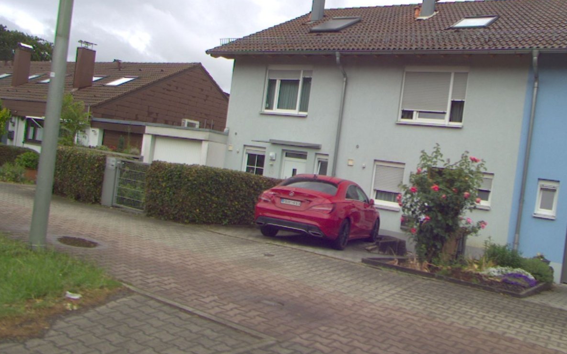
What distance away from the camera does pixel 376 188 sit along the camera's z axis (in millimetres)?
13852

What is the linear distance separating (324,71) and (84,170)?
7.40 meters

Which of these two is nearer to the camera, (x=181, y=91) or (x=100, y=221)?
(x=100, y=221)

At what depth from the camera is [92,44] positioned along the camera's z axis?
84.6ft

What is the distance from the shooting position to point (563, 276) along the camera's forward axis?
419 inches

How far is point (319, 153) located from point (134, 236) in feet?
27.0

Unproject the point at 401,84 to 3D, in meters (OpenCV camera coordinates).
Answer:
(3.44, -2.59, 13.39)

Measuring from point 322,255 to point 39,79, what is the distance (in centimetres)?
2711

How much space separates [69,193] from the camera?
12055 millimetres

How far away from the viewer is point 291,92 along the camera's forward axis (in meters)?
16.3

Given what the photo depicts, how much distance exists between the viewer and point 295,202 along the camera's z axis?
29.3ft

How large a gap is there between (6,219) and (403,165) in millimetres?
9349

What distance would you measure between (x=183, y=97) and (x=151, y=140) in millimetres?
7938

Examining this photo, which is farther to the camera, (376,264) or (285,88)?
(285,88)

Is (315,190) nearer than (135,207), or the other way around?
(315,190)

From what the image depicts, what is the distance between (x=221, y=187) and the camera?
10223 millimetres

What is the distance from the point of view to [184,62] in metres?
27.3

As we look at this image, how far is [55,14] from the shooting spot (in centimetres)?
587

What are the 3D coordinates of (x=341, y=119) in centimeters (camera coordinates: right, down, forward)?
(181, -170, 1441)

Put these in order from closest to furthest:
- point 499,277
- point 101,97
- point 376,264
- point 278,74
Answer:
1. point 376,264
2. point 499,277
3. point 278,74
4. point 101,97

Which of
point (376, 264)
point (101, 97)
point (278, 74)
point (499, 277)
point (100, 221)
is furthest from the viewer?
point (101, 97)

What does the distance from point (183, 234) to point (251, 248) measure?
4.88 ft

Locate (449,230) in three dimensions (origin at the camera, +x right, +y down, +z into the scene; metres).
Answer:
(2.89, 0.91, 7.93)
